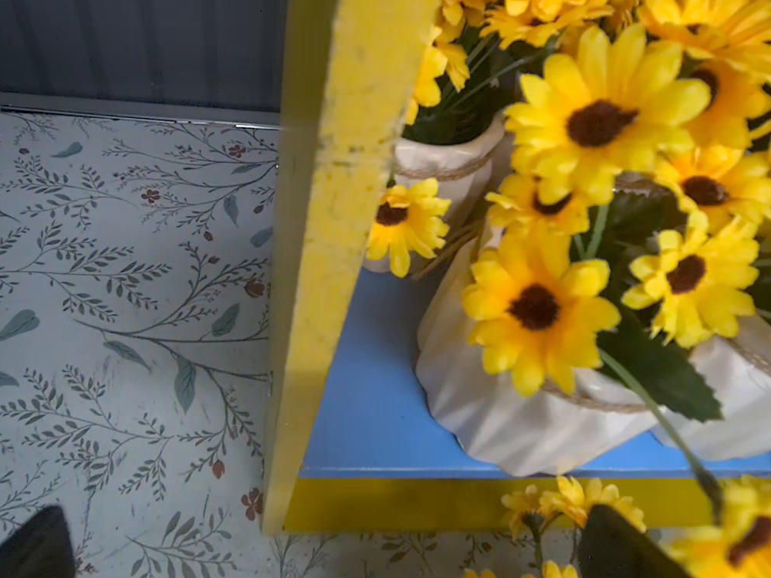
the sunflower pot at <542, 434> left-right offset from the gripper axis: 3.1 inches right.
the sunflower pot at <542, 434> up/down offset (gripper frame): 2.2 inches down.
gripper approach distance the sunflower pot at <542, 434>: 2.9 inches.
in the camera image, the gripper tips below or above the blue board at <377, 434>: Below.
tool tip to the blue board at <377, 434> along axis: 3.9 inches.
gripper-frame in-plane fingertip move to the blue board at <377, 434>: 0.9 inches right; 3.3 inches down.
